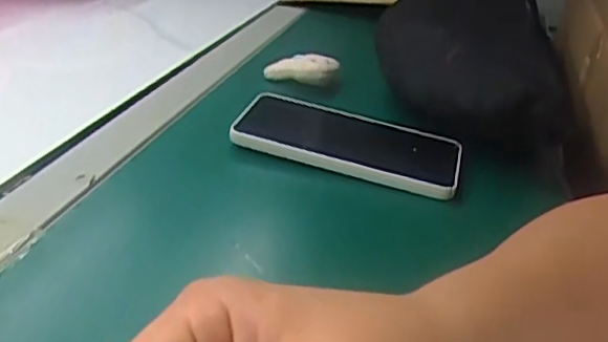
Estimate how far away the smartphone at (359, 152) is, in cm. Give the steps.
Opposite edges: (238, 117), (459, 174)
True size parallel to the image plane ≈ 17.6 cm
Size in pixels = sqrt((459 - 238)^2 + (174 - 117)^2) = 228 px
Focal length ≈ 620 px
Distance = focal length * true size / size in pixels = 620 * 17.6 / 228 = 47.9 cm
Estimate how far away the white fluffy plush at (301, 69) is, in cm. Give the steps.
Opposite edges: (266, 65), (336, 74)
True size parallel to the image plane ≈ 6.6 cm
Size in pixels = sqrt((336 - 266)^2 + (74 - 65)^2) = 71 px
Distance = focal length * true size / size in pixels = 620 * 6.6 / 71 = 57.6 cm
